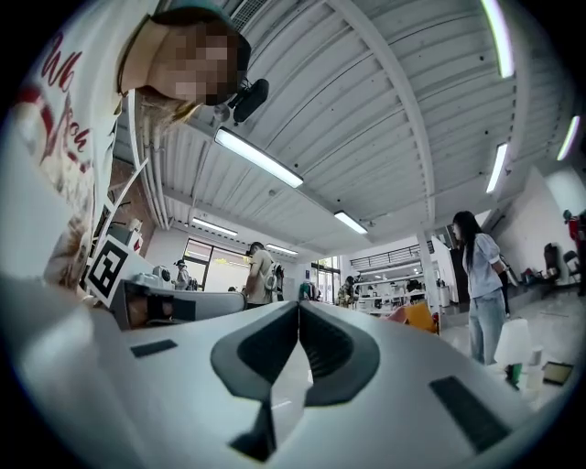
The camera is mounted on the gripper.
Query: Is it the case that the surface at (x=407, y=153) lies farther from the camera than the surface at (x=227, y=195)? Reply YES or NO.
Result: NO
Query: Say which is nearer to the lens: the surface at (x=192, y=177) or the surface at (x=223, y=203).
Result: The surface at (x=192, y=177)
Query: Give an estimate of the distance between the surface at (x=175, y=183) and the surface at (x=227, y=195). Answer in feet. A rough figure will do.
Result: Approximately 4 feet
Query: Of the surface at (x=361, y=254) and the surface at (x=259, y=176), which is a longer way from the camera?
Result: The surface at (x=361, y=254)
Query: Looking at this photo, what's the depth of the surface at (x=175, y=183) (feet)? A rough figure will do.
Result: Approximately 8 feet
